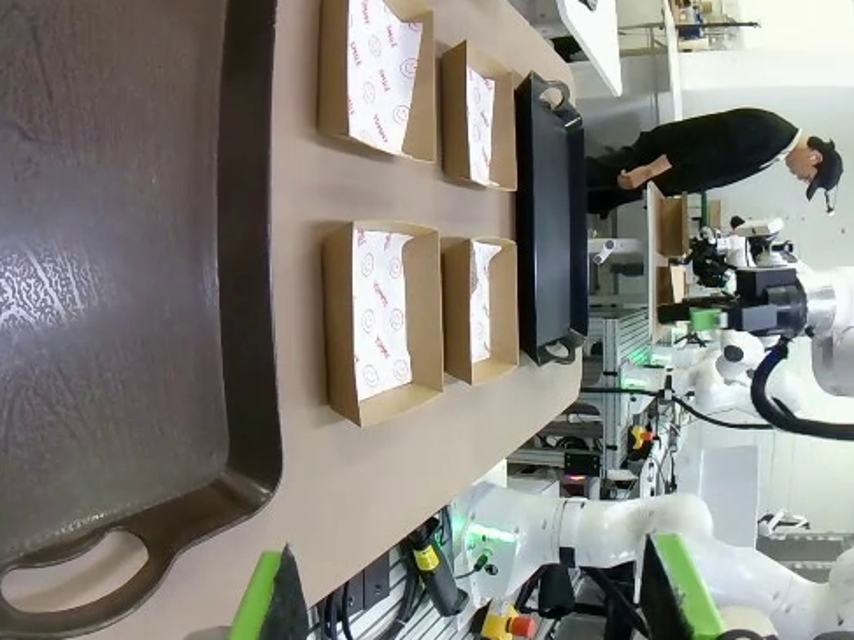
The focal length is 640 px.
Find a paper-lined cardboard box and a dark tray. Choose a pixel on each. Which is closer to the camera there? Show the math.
Paper-lined cardboard box: at (377, 83), depth ≈ 48.3 cm
Dark tray: at (553, 235), depth ≈ 92.1 cm
Depths: 48.3 < 92.1
Closer to the camera: paper-lined cardboard box
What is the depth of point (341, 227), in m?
0.449
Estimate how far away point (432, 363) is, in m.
0.544
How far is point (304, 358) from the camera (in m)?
0.414
